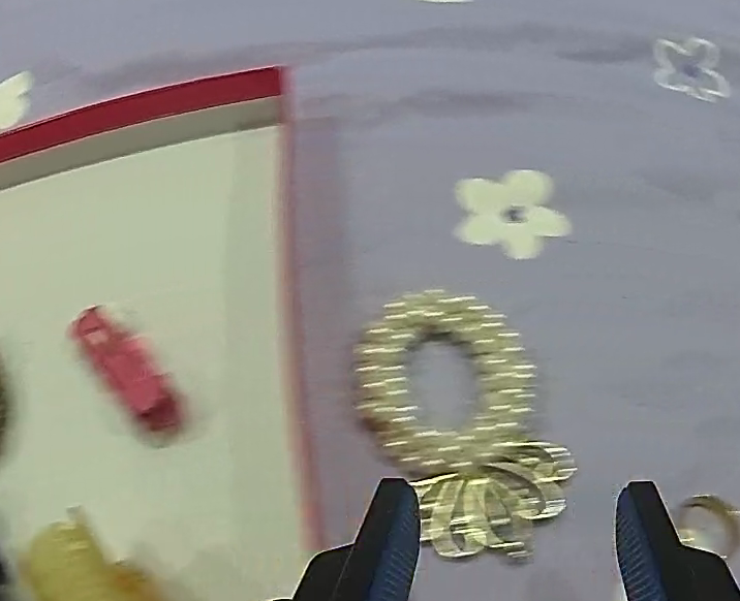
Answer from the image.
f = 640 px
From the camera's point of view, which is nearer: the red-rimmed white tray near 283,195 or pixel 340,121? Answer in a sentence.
Checking the red-rimmed white tray near 283,195 against pixel 340,121, the one with less depth is the red-rimmed white tray near 283,195.
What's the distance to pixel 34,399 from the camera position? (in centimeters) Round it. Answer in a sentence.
From where the picture was taken, pixel 34,399 is about 21 cm away.
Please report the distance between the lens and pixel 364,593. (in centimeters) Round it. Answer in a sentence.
From the viewpoint of this photo, pixel 364,593 is 9 cm away.
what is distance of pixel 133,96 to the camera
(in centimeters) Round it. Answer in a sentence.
In camera coordinates, pixel 133,96 has a depth of 26 cm.
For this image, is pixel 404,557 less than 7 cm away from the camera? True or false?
False.
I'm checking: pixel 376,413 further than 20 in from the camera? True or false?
False.
